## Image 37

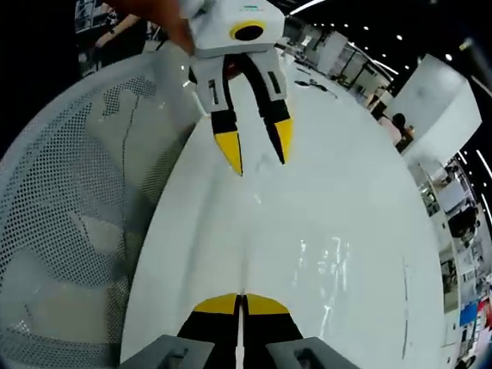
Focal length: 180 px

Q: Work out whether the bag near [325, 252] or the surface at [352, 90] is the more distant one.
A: The farther one is the surface at [352, 90].
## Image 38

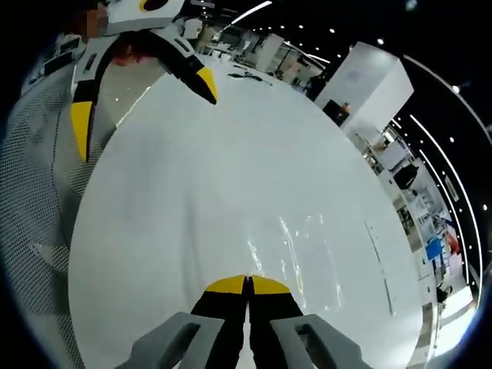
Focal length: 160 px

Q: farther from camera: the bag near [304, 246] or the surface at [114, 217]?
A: The bag near [304, 246], I'd say.
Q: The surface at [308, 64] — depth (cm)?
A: About 426.6 centimetres from the camera.
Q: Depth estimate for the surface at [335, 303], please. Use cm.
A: I'd say 18.0 centimetres.
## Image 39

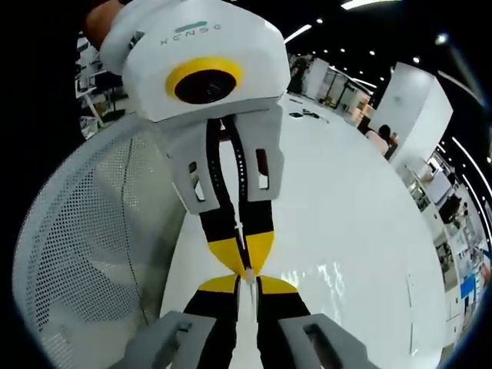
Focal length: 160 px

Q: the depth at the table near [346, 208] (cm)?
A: Roughly 35.0 centimetres.
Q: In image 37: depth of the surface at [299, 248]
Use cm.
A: That's 24.0 centimetres.
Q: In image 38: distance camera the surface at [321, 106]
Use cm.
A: The depth is 237.4 centimetres.
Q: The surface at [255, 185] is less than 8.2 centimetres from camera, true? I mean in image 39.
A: no
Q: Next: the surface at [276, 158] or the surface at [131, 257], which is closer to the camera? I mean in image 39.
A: the surface at [276, 158]
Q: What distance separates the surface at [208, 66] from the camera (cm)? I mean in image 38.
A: It's 65.0 centimetres away.
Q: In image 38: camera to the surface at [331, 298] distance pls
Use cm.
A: 18.3 centimetres or so.
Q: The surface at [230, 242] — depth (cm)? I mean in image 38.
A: Approximately 17.9 centimetres.
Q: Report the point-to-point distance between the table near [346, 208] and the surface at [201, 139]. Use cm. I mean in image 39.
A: Roughly 38.4 centimetres in a straight line.
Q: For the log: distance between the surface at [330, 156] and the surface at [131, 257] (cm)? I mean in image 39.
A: Approximately 61.9 centimetres.
